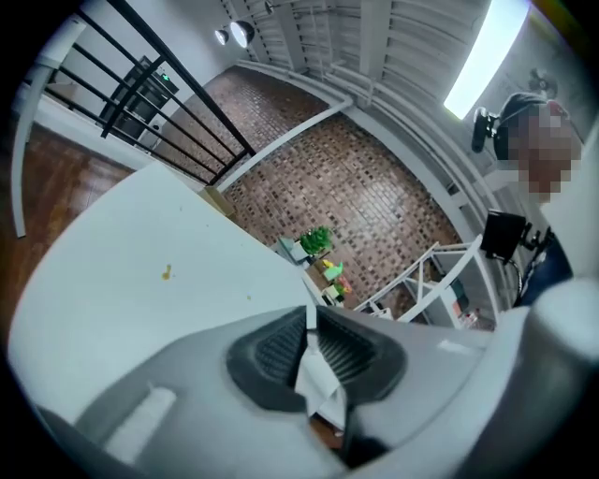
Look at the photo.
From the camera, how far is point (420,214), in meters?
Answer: Maybe 1.277m.
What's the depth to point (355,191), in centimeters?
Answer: Roughly 144.3cm from the viewpoint.
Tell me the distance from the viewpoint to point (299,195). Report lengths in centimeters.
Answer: The depth is 154.6cm.
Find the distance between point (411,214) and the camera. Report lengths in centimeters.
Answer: 130.0cm or so.
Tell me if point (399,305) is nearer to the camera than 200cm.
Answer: yes
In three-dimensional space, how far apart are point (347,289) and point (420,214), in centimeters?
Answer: Around 117.0cm.
